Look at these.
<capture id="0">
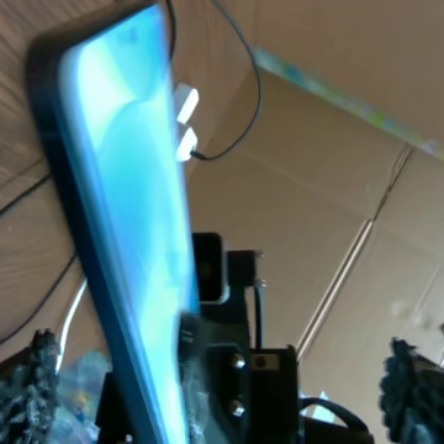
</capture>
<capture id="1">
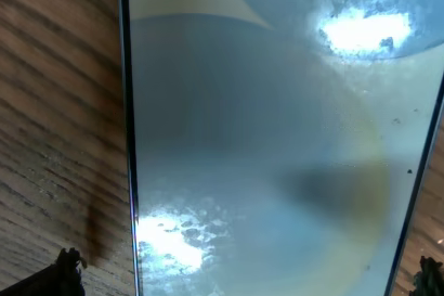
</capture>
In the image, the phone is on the right.
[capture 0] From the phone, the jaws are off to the right as seen in the photo.
